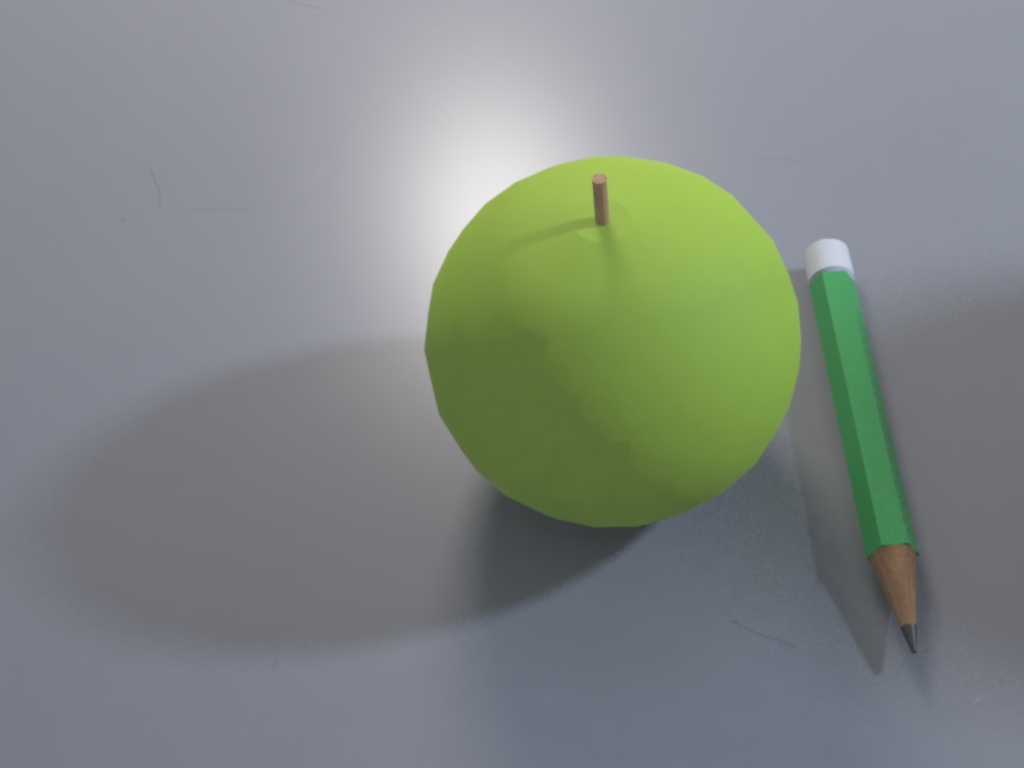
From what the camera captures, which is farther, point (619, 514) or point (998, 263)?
point (998, 263)

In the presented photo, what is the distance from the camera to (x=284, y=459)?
332 mm

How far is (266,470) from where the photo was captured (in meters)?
0.33

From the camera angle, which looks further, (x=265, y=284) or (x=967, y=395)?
(x=265, y=284)

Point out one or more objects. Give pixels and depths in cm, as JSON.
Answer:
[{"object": "pencil", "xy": [864, 430], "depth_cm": 31.1}]

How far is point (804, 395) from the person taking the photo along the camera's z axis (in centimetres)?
32.9

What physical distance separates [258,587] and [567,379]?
0.08 metres

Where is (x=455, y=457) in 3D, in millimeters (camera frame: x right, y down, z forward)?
(-12, 15, 328)

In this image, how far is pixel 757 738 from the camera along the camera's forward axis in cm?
28.3

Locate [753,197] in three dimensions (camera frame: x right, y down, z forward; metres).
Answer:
(0.055, -0.043, 0.366)

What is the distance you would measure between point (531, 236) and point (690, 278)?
29mm

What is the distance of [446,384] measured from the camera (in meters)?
0.29

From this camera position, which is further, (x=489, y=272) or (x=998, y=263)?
(x=998, y=263)

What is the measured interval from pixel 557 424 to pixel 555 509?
0.02m

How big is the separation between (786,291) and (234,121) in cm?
17.2

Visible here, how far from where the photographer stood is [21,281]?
0.37 m

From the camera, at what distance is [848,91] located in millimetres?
385

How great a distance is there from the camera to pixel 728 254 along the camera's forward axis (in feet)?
0.90
